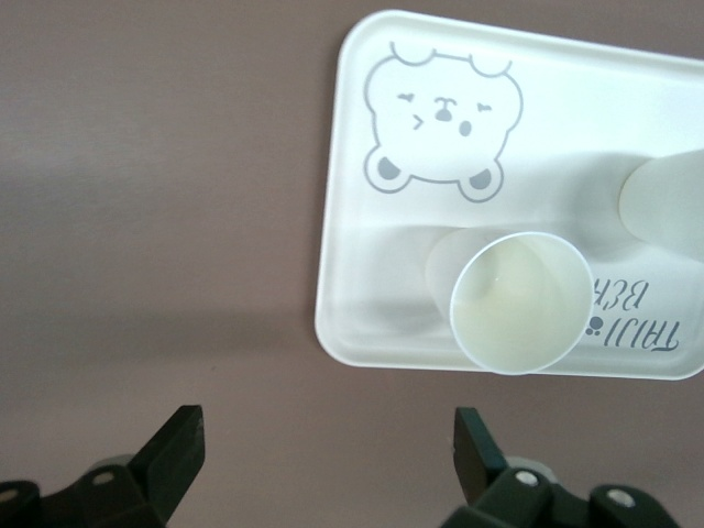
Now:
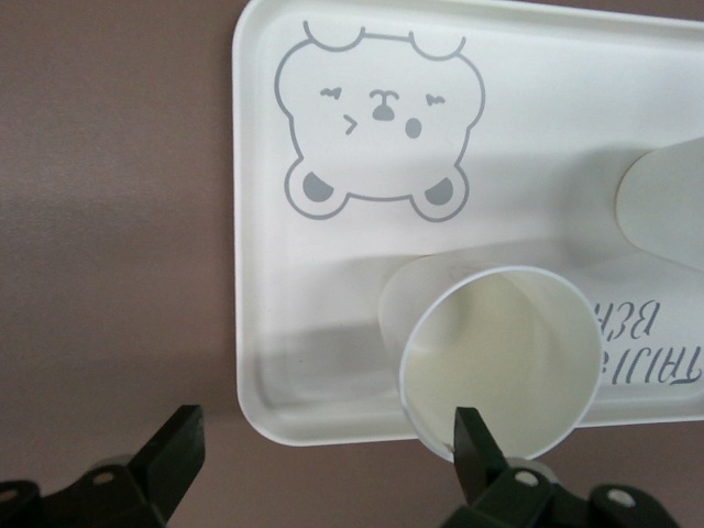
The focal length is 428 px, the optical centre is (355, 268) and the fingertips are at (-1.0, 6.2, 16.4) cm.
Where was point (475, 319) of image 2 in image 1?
[501, 279]
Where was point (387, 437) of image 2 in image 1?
[425, 366]
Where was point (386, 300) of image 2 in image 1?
[434, 258]
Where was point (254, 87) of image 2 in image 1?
[350, 89]
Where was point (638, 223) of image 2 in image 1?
[636, 216]
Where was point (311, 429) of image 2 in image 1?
[367, 354]
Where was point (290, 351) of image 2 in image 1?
[356, 293]
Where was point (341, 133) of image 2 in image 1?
[410, 128]
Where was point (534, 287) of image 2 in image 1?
[546, 251]
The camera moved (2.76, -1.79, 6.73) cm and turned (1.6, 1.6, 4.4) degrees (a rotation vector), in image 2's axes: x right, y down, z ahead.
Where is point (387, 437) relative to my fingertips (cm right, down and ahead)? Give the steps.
Same point in image 1: (425, 366)
Lens distortion: small
With the camera's turn undone = (425, 366) rotated by (-1.6, -1.6, -4.4) degrees = (421, 373)
Shift in y = 373 − 437 = -64 px
Pixels from centre = 373 − 268 = 105 px
Depth = (focal length × move down − pixels from centre × move ahead) / shift = (428 × (-1.79) − 105 × 6.73) / (-64) = (-766.12 − 706.65) / (-64) = -1472.77 / (-64) = 23.0 cm
Right of the camera = (x − centre x) × depth / focal length = (387 − 355) × 23.0 / 428 = 1.7 cm
Down from the camera = (y − centre y) × depth / focal length = (437 − 268) × 23.0 / 428 = 9.1 cm
From the fingertips = (right, down, depth) − fingertips = (1.7, 9.1, 23.0) − (-1.0, 6.2, 16.4) = (2.7, 2.9, 6.6) cm
Would the fingertips close on that exact spot? no
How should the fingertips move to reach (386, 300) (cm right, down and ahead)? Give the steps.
Same point in image 1: (434, 258)
Lens distortion: small
With the camera's turn undone = (434, 258) rotated by (-1.6, -1.6, -4.4) degrees = (421, 264)
Shift in y = 264 − 300 = -36 px
Pixels from centre = 264 − 268 = -4 px
Depth = (focal length × move down − pixels from centre × move ahead) / shift = (428 × (-1.79) − (-4) × 6.73) / (-36) = (-766.12 − (-26.92)) / (-36) = -739.2 / (-36) = 20.5 cm
Right of the camera = (x − centre x) × depth / focal length = (386 − 355) × 20.5 / 428 = 1.5 cm
Down from the camera = (y − centre y) × depth / focal length = (300 − 268) × 20.5 / 428 = 1.5 cm
From the fingertips = (right, down, depth) − fingertips = (1.5, 1.5, 20.5) − (-1.0, 6.2, 16.4) = (2.5, -4.7, 4.1) cm
Would the fingertips close on that exact spot? no
